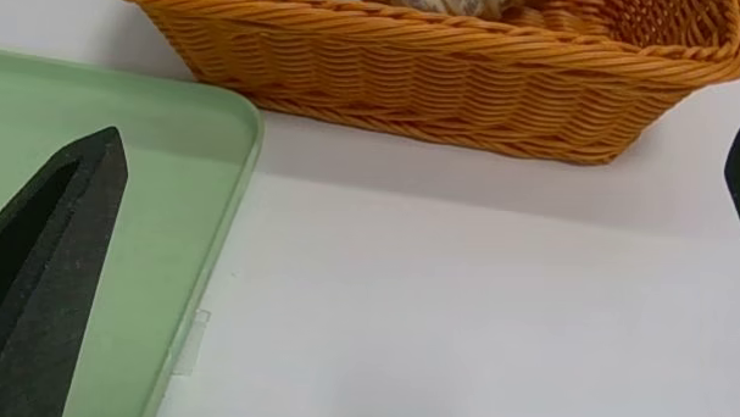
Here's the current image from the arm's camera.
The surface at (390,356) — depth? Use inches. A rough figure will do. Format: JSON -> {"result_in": 12}
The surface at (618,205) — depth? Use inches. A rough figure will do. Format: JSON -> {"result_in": 15}
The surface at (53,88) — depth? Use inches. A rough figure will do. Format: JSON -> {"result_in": 16}
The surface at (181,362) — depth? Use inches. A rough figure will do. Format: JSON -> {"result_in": 12}
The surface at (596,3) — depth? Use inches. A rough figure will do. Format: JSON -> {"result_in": 19}
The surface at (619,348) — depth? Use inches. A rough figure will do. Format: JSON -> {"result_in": 13}
